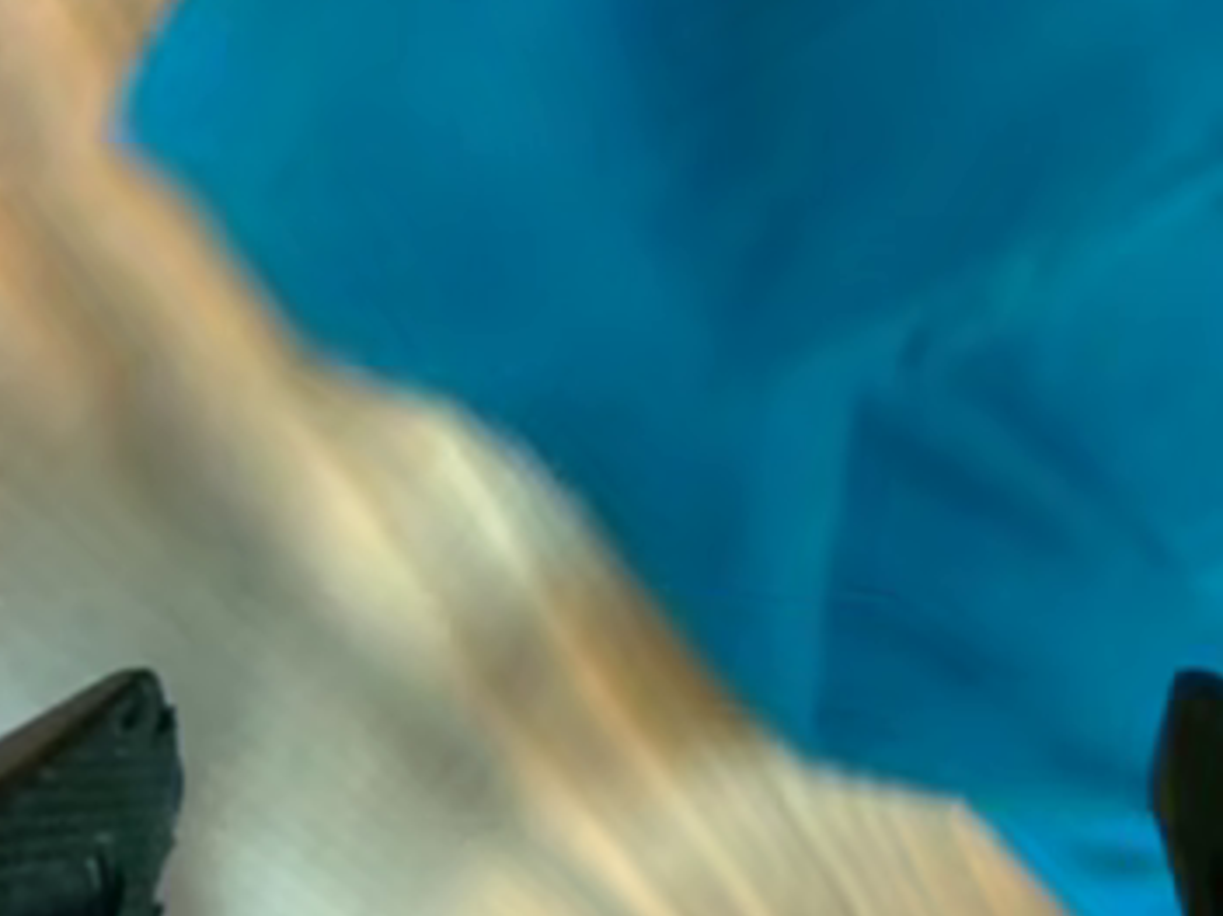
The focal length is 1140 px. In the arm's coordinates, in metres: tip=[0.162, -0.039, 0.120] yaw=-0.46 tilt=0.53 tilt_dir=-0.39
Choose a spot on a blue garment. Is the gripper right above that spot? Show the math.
Blue garment: pixel (799, 81)
Spot straight below the gripper: (290, 244)
Error right in the picture ~ 0.111 m
Error up in the picture ~ 0.018 m
Picture right, in the arm's axes = (cos(yaw), sin(yaw)) = (cos(-0.46), sin(-0.46)) = (0.896, -0.444)
Picture up, in the arm's axes = (-sin(yaw), cos(yaw)) = (0.444, 0.896)
Move = error right * picture right + error up * picture up = 0.111 * (0.896, -0.444) + 0.018 * (0.444, 0.896) = (0.107, -0.033) m
Target = tip + move = (0.162, -0.039) + (0.107, -0.033) = (0.269, -0.072) m
Distance to move = sqrt(0.107**2 + (-0.033)**2) = 0.112 m
Lined up (within 0.02 m)? 0.112 >= 0.02, so no
